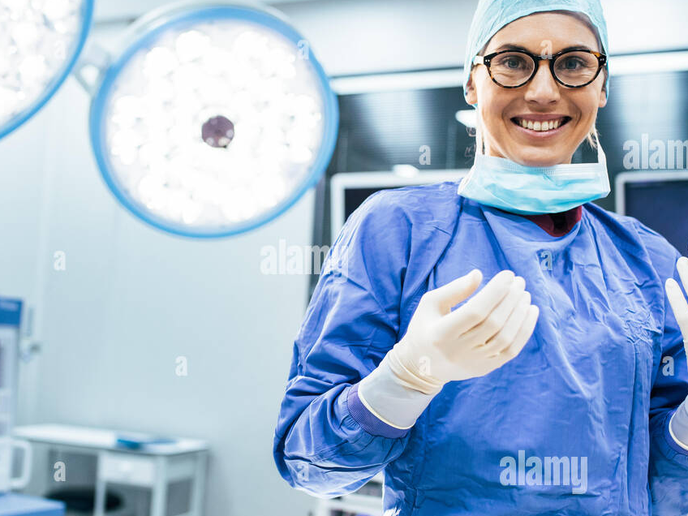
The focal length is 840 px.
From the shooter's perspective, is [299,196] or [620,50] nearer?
[299,196]

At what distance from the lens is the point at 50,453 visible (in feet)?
13.8

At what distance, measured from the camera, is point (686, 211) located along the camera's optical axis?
9.07 feet

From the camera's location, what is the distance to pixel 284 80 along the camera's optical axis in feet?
4.85

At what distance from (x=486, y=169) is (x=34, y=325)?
12.7 ft

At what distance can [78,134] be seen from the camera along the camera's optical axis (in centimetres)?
447

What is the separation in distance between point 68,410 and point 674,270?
3.75 m

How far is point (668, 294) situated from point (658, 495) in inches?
11.4

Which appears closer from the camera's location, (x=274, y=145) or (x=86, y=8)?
(x=86, y=8)

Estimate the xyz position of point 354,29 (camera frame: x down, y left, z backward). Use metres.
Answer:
(-0.99, -0.04, -3.72)

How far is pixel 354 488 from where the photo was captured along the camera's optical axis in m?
0.99

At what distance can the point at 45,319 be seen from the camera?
14.5 feet

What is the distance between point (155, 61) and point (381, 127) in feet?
7.71

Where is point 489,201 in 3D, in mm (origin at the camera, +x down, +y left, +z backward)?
(-68, -177, -1034)

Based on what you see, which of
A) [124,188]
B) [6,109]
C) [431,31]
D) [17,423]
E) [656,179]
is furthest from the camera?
[17,423]

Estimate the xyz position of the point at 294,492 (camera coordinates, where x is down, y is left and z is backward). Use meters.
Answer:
(1.06, 0.23, -3.73)

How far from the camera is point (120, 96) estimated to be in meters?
1.42

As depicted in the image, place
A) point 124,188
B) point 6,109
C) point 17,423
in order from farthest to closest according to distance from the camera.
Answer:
point 17,423 → point 124,188 → point 6,109

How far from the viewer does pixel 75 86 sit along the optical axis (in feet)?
14.7

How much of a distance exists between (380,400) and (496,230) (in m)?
0.30

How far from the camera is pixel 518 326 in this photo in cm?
79

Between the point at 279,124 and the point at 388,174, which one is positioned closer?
the point at 279,124

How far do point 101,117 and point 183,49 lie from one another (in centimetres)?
18
